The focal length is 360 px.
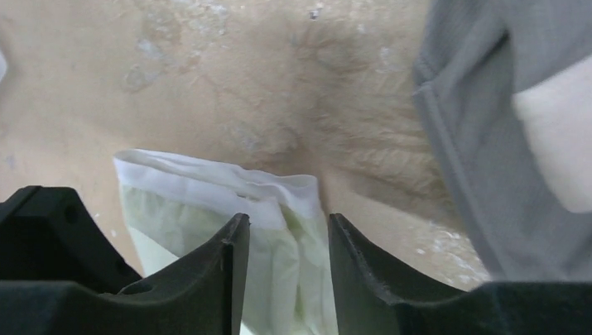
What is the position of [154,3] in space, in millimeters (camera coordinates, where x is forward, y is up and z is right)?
(184, 83, -72)

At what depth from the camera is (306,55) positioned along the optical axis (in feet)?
0.499

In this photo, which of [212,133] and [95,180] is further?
[95,180]

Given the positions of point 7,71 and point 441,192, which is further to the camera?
point 7,71

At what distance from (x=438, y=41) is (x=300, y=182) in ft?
0.282

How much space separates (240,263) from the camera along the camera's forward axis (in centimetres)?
11.4

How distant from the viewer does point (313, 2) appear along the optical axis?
143 mm

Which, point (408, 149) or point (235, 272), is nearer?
point (235, 272)

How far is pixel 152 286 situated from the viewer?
72mm

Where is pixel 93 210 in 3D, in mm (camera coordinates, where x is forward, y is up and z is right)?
(301, -37, -173)

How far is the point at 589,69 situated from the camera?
8.8 centimetres

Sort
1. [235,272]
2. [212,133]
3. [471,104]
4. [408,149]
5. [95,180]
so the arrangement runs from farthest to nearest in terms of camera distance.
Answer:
[95,180]
[212,133]
[408,149]
[471,104]
[235,272]

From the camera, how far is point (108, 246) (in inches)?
6.11

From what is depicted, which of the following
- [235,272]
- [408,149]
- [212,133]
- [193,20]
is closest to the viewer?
[235,272]

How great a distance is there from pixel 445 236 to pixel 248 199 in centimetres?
9.4

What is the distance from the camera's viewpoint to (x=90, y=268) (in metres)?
0.141

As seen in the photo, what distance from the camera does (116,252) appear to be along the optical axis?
0.159 metres

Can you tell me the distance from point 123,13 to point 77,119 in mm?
103

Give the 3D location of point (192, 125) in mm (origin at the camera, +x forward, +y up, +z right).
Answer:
(202, 23, -58)

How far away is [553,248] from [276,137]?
0.122m

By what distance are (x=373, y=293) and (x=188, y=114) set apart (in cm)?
16.1

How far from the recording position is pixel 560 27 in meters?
0.087

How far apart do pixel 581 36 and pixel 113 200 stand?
289 mm
